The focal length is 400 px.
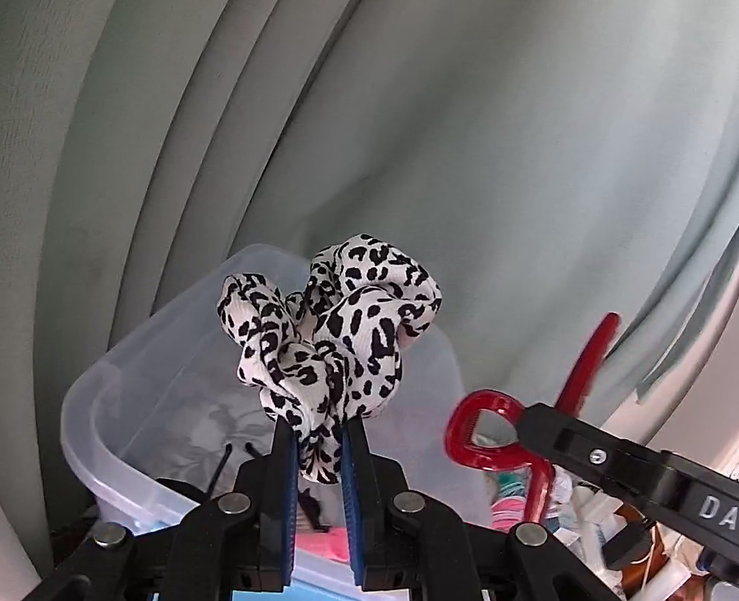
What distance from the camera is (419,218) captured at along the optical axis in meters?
0.433

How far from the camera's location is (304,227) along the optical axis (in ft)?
1.450

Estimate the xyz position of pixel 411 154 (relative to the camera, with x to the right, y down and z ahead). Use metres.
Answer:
(0.047, -0.155, 0.406)

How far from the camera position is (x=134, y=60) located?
16.1 centimetres

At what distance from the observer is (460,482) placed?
0.208 meters

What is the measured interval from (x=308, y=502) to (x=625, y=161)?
1.582 ft

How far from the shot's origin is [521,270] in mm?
443

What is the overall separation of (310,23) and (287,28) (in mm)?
20

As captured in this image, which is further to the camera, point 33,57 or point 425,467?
point 425,467

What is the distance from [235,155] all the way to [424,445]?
0.280 m

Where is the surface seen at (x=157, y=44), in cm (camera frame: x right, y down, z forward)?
(-11.0, -14.5, 16.6)

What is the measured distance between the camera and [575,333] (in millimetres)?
444

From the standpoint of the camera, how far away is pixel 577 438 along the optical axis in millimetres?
124

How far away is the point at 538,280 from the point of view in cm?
44.5

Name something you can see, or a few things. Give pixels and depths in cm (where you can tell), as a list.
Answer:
- clip (485,435)
- clear plastic bin (106,396)
- black-and-white leopard-print scrunchie (334,344): 11.4 cm

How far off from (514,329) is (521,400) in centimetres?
10.1

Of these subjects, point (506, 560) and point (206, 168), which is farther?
point (206, 168)

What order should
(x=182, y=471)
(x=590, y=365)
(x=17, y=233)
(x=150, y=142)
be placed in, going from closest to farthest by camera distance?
(x=17, y=233) < (x=590, y=365) < (x=150, y=142) < (x=182, y=471)
